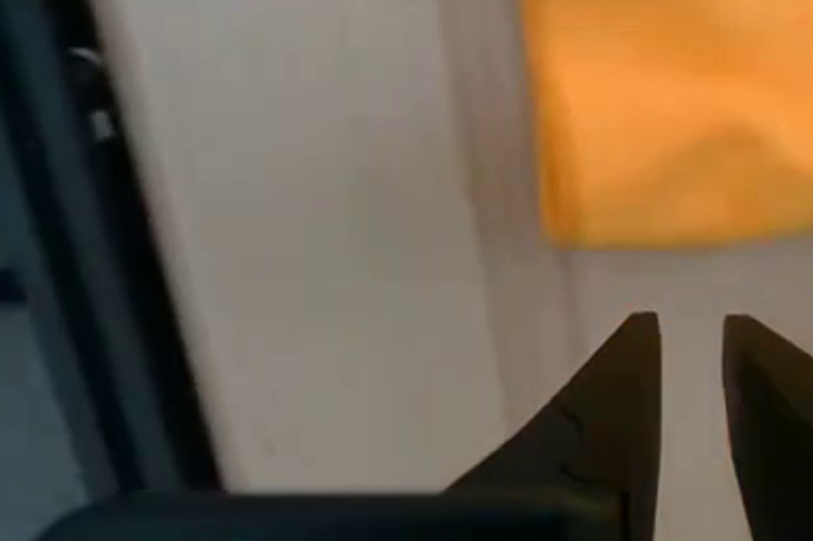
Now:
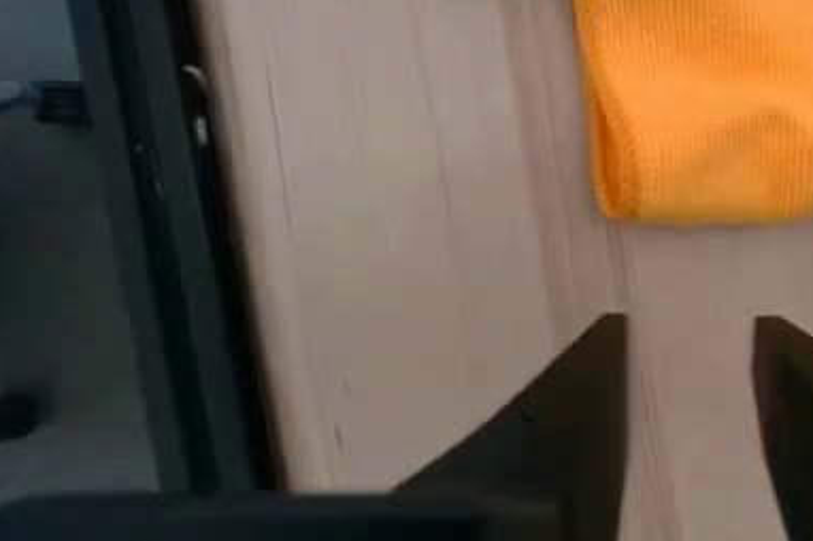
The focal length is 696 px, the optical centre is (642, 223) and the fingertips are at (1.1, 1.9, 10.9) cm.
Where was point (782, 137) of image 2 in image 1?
[748, 152]
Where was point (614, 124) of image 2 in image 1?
[561, 136]
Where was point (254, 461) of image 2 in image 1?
[180, 458]
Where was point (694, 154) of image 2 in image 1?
[649, 167]
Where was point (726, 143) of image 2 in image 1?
[686, 156]
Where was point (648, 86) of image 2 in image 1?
[598, 95]
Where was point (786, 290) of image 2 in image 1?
[747, 303]
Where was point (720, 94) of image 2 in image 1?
[680, 105]
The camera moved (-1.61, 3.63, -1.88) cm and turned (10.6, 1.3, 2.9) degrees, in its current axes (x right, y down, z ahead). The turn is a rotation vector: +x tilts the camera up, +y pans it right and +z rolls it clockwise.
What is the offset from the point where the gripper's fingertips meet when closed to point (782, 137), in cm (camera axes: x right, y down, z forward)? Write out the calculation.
Match in image 1: (748, 152)
Lens distortion: small
Corrected for the turn = (748, 152) rotated by (-10.6, -1.3, -2.9) degrees = (731, 276)
Disparity in y = 276 - 137 = 139 px
Pixels from centre = 276 - 223 = 53 px
Depth = (focal length * move down - pixels from centre * move ahead) / disparity = (696 * 3.63 - 53 * (-1.88)) / 139 = (2526.48 - (-99.64)) / 139 = 2626.12 / 139 = 18.9 cm
Right of the camera = (x - centre x) * depth / focal length = (782 - 642) * 18.9 / 696 = 3.8 cm
Down from the camera = (y - centre y) * depth / focal length = (137 - 223) * 18.9 / 696 = -2.3 cm
From the fingertips = (right, down, depth) - fingertips = (3.8, -2.3, 18.9) - (1.1, 1.9, 10.9) = (2.7, -4.2, 8.0) cm
Would closing now pinch that exact spot? no
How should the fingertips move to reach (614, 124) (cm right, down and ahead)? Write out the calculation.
Match in image 1: (561, 136)
Lens distortion: small
Corrected for the turn = (561, 136) rotated by (-10.6, -1.3, -2.9) degrees = (544, 270)
Disparity in y = 270 - 124 = 146 px
Pixels from centre = 270 - 223 = 47 px
Depth = (focal length * move down - pixels from centre * move ahead) / disparity = (696 * 3.63 - 47 * (-1.88)) / 146 = (2526.48 - (-88.36)) / 146 = 2614.84 / 146 = 17.9 cm
Right of the camera = (x - centre x) * depth / focal length = (614 - 642) * 17.9 / 696 = -0.7 cm
Down from the camera = (y - centre y) * depth / focal length = (124 - 223) * 17.9 / 696 = -2.5 cm
From the fingertips = (right, down, depth) - fingertips = (-0.7, -2.5, 17.9) - (1.1, 1.9, 10.9) = (-1.8, -4.4, 7.0) cm
Would closing now pinch that exact spot? no
